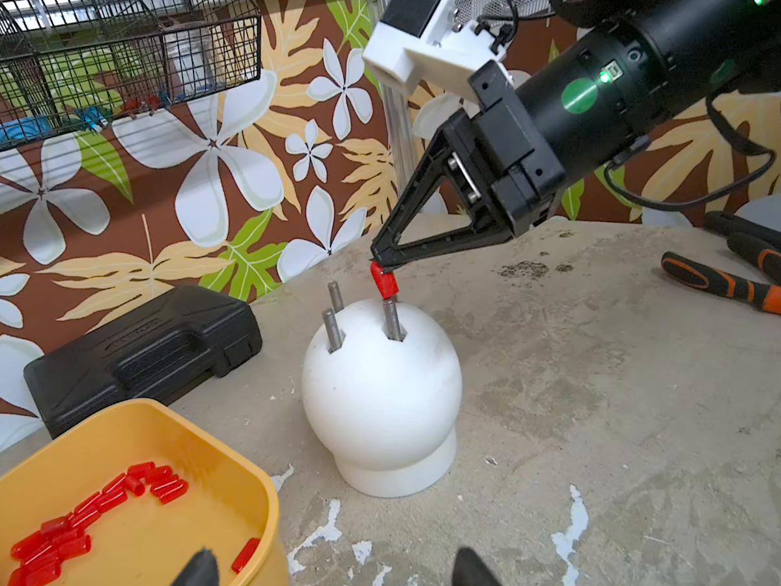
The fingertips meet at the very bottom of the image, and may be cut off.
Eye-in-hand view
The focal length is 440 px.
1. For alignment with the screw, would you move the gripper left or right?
Right.
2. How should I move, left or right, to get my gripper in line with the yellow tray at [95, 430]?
Left.
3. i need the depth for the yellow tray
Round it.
About 38 centimetres.
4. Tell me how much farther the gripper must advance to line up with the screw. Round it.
About 19 centimetres.
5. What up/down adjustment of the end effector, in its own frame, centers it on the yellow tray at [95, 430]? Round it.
16 centimetres down.
